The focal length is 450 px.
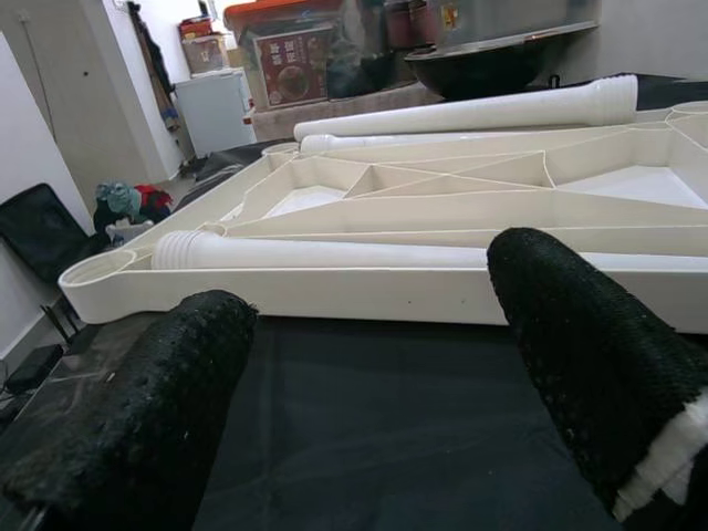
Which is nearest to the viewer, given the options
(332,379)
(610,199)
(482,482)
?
(482,482)

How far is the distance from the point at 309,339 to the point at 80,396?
0.14 metres

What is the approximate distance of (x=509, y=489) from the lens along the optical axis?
0.17m

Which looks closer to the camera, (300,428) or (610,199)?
(300,428)

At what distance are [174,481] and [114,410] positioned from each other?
15 mm

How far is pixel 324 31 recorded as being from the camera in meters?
1.28

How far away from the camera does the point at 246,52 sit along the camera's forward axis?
128.7cm

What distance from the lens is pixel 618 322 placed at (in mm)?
65

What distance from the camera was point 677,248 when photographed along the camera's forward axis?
258 mm

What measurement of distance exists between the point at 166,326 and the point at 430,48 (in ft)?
4.14

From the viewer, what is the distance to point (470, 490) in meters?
0.17

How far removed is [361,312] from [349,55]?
1.20 metres

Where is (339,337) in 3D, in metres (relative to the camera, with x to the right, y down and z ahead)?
(-0.015, 0.044, 0.270)

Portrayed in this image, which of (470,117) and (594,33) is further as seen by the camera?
(594,33)

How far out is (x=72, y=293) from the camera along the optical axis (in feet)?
1.06

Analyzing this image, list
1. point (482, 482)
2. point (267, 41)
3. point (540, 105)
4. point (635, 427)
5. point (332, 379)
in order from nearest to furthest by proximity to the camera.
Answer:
point (635, 427) → point (482, 482) → point (332, 379) → point (540, 105) → point (267, 41)

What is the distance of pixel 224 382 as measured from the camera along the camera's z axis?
8.4 centimetres

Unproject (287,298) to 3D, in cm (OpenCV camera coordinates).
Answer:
(-5.0, 2.2, 29.3)

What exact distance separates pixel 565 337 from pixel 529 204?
11.64 inches

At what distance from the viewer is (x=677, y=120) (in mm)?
439

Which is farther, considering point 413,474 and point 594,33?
point 594,33

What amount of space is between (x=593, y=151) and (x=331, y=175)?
278mm

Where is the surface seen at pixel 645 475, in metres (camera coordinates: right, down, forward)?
(0.037, 0.028, 0.060)
